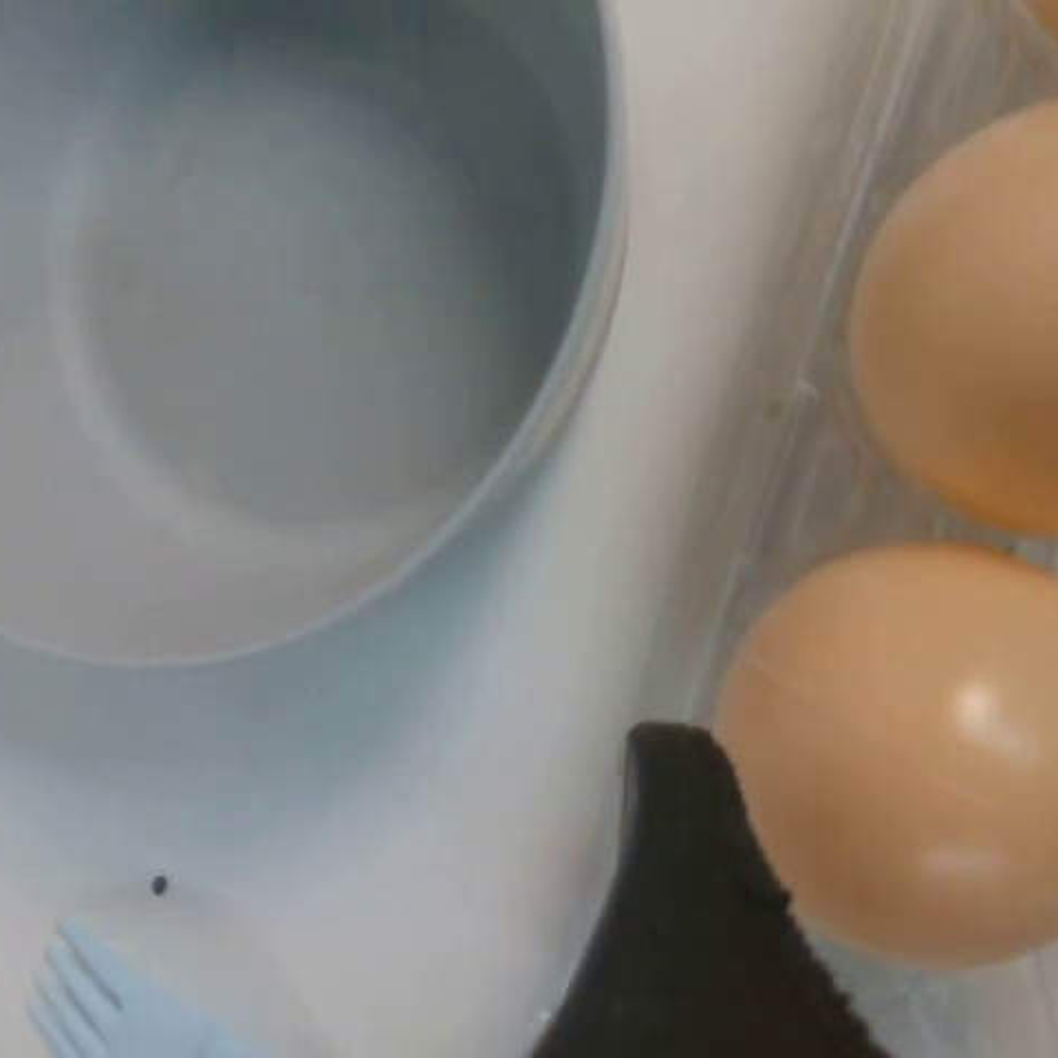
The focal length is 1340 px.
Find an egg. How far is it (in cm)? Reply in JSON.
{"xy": [935, 726], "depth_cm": 13.9}
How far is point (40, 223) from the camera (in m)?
0.246
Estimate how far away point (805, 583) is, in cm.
15.9
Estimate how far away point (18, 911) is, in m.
0.256
